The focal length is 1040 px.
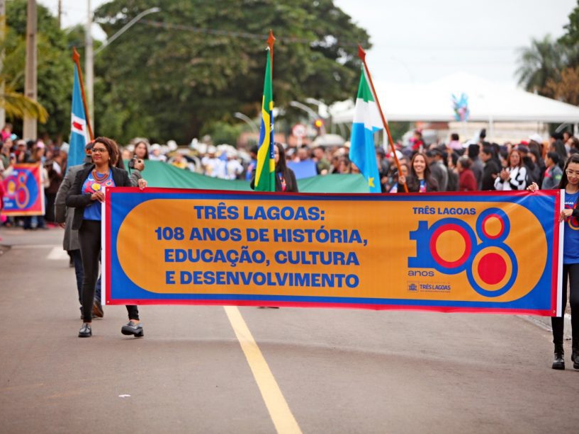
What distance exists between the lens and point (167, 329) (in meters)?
10.3

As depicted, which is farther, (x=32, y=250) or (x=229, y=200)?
(x=32, y=250)

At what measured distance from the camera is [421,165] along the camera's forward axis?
46.1ft

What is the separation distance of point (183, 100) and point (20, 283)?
43.8m

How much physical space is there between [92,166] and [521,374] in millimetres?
4376

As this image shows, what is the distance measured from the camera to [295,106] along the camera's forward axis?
65.3 metres

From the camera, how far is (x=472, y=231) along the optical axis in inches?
361

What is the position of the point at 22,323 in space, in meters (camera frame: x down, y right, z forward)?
(1.09, -2.75, 10.73)

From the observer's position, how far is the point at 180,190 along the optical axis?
956 centimetres

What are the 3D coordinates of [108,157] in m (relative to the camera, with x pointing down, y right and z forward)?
(-0.56, -1.69, 9.76)

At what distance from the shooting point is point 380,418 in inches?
264

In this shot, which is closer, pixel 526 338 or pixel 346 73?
pixel 526 338

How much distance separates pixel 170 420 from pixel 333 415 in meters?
1.06

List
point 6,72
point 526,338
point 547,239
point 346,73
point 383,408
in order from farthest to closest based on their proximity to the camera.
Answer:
point 346,73 > point 6,72 > point 526,338 > point 547,239 > point 383,408

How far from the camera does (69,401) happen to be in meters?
7.11

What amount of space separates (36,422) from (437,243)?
407 centimetres

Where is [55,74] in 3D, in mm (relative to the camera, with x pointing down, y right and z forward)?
(-6209, -10193, 45469)

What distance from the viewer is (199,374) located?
26.2 feet

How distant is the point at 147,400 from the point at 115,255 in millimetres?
2726

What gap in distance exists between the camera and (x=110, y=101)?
2339 inches

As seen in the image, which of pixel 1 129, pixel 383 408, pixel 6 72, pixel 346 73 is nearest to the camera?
pixel 383 408

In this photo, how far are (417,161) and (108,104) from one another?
48033mm

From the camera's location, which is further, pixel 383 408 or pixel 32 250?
pixel 32 250
